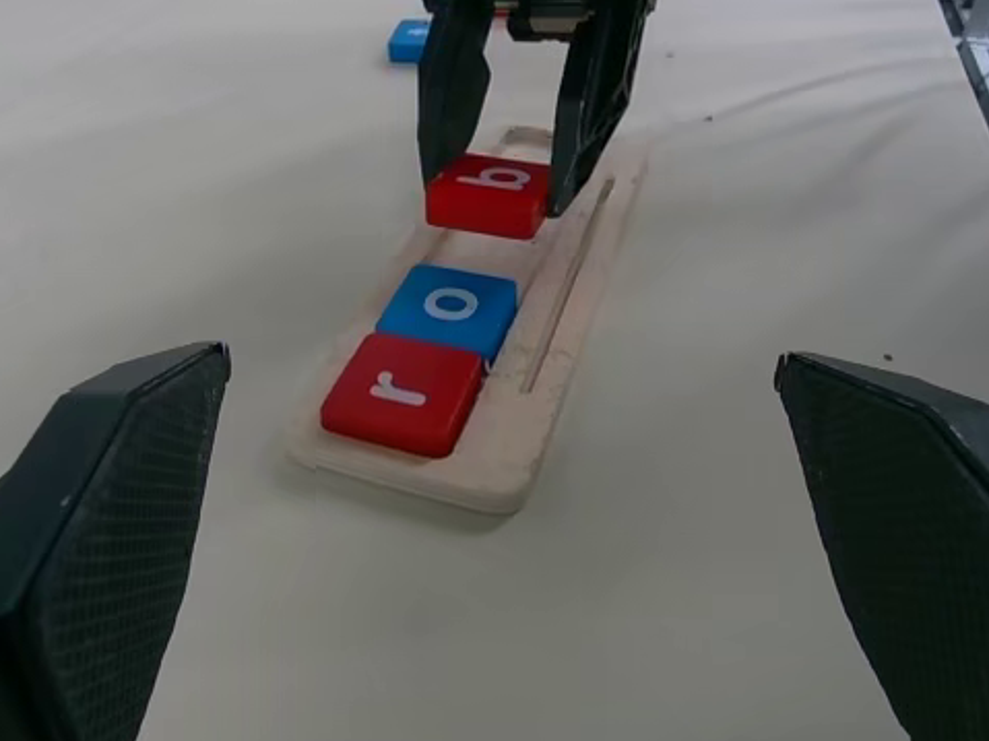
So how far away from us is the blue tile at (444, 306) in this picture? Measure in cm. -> 19.7 cm
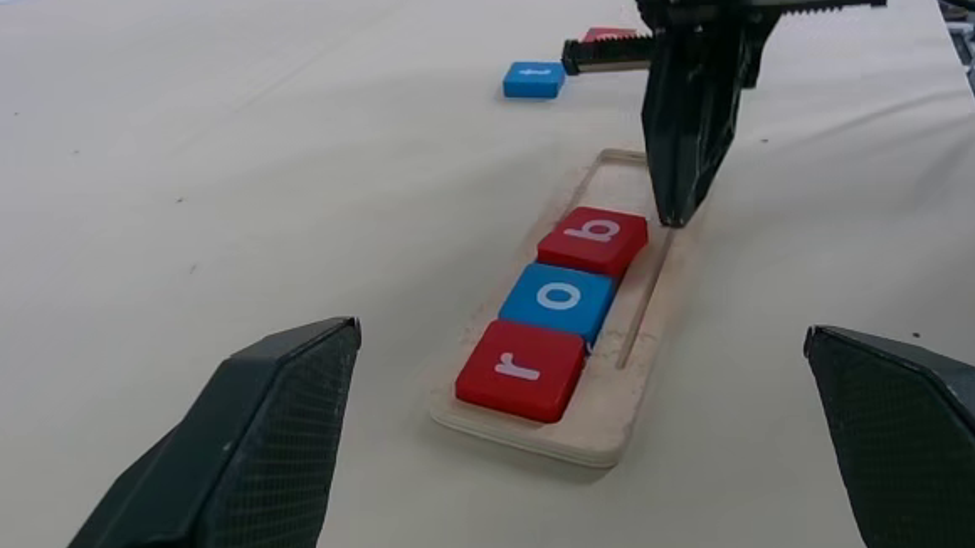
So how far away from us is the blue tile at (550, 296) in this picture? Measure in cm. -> 19.9 cm
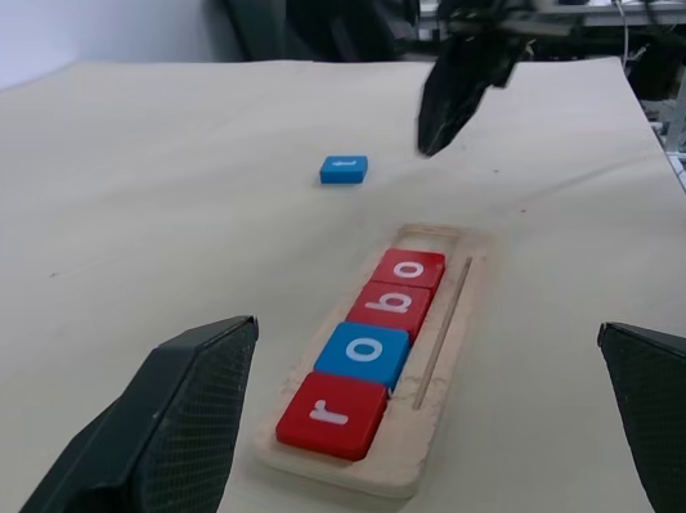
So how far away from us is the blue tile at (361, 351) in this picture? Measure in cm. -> 18.3 cm
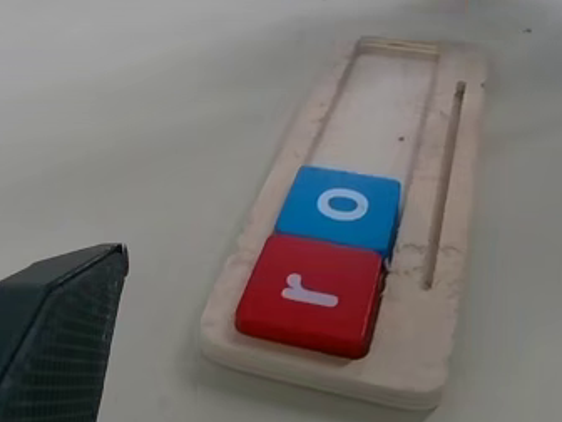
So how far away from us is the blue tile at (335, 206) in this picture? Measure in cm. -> 16.8 cm
